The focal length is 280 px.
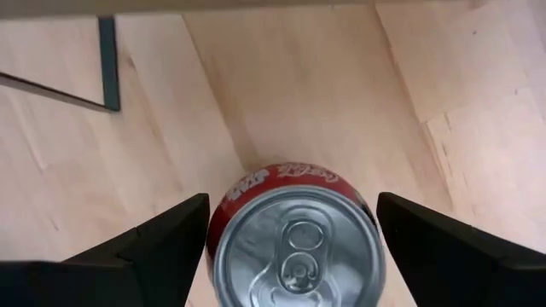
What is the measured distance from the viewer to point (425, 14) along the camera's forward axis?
0.689 ft

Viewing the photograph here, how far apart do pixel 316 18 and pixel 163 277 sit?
20.1 cm

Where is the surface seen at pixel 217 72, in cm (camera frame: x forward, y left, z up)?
(20.3, 4.0, 6.0)

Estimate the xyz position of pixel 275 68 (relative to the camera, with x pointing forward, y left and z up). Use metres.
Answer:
(0.205, -0.003, 0.064)

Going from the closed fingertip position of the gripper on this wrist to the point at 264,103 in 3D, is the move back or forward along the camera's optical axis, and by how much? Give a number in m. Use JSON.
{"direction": "forward", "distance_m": 0.096}

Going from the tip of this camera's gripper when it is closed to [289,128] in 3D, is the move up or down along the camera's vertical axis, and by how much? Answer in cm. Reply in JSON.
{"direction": "up", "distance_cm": 3.8}

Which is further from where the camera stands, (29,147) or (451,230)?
(29,147)

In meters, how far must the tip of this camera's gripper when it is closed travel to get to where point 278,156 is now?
0.098

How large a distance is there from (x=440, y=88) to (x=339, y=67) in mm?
81

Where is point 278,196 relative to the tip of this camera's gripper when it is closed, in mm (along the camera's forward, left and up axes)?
(-24, 8, 6)

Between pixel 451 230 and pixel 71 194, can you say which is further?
pixel 71 194

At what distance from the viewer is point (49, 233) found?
0.651 feet

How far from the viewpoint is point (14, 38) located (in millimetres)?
197

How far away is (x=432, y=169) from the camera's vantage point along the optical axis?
0.211 m

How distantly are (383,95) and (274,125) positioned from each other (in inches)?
3.41

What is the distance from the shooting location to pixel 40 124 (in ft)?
0.649

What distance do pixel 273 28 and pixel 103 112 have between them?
139mm

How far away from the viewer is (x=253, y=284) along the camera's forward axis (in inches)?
3.29

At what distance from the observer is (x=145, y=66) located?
201 millimetres

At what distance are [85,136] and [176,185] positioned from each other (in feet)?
0.246

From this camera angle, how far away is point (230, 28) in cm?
20.3

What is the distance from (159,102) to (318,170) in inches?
5.87

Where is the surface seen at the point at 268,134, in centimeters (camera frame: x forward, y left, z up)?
(20.5, 0.2, 1.5)

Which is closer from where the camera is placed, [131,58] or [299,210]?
[299,210]

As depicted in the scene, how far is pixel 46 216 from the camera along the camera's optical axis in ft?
0.651
